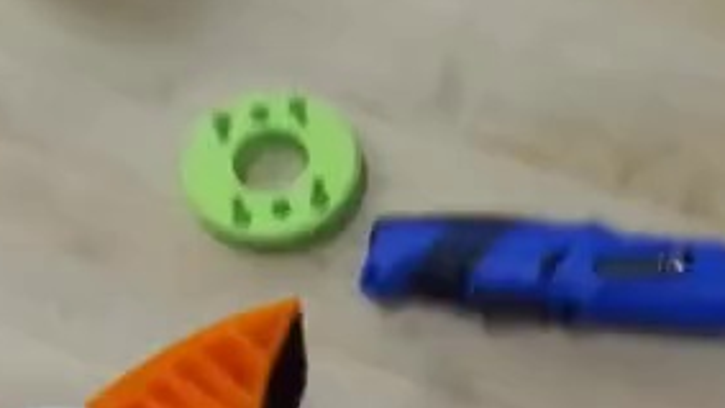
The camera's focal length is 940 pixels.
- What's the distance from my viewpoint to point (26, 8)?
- 57.7 centimetres
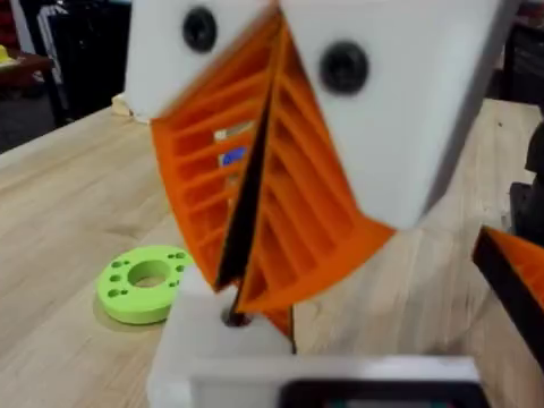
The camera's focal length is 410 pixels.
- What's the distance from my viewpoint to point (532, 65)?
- 130.5 centimetres
